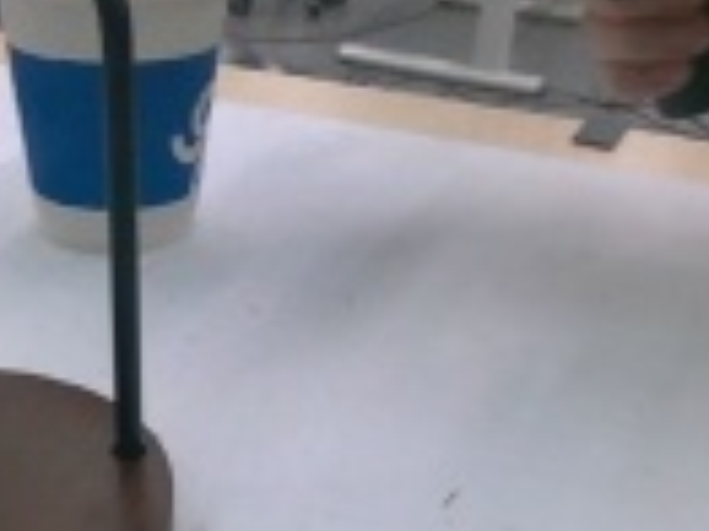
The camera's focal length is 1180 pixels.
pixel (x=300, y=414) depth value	32.6 centimetres
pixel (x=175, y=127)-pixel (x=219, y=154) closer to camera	pixel (x=175, y=127)
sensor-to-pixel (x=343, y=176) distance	49.4 centimetres
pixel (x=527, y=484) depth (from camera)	30.6 centimetres
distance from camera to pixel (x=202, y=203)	45.4 centimetres
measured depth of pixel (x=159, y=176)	39.1 centimetres
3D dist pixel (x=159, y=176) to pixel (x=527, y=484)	16.3 centimetres
